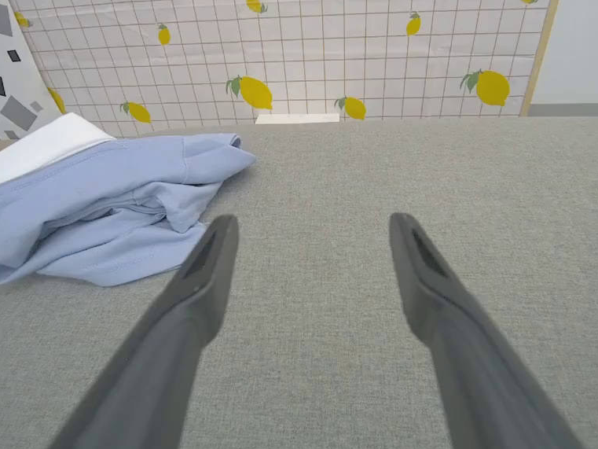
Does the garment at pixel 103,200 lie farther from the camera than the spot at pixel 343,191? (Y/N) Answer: N.
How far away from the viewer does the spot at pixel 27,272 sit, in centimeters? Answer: Around 29.9 centimeters.
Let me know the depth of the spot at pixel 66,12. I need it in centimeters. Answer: The spot at pixel 66,12 sits about 87.6 centimeters away.
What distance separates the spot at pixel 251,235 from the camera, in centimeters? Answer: The camera is 32.2 centimeters from the spot at pixel 251,235.
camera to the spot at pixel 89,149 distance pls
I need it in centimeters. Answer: I'd say 31.2 centimeters.
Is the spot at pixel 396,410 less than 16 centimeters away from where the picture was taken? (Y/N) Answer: N.
